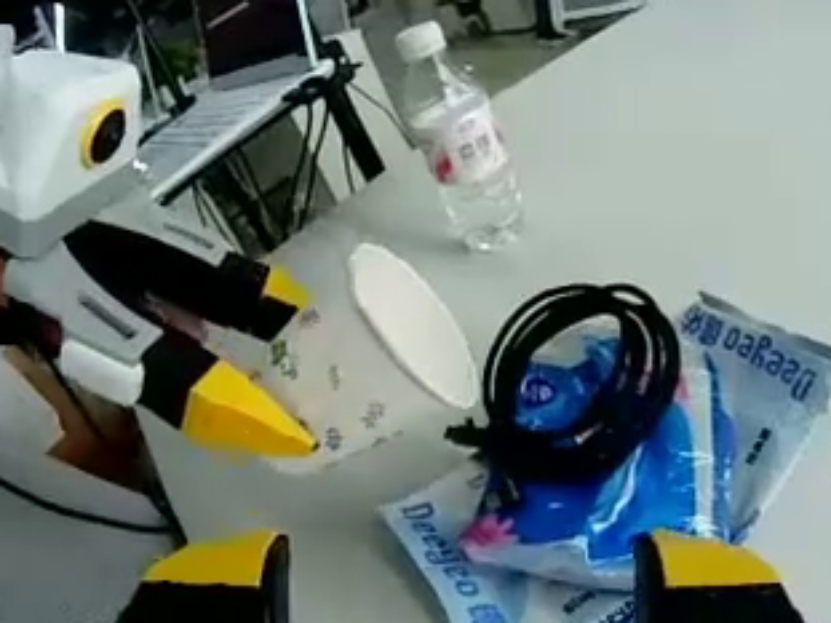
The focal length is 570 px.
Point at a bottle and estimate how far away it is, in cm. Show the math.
Location: (447, 108)
Opposite edges: (422, 151), (493, 119)
Size in pixels = √((493 - 422)² + (151 - 119)²) = 78 px
Physical size ≈ 5.5 cm
Depth = focal length × physical size / size in pixels = 570 × 5.5 / 78 = 40.2 cm
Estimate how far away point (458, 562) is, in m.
0.222
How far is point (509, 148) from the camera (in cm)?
57.8
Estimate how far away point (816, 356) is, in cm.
21.8
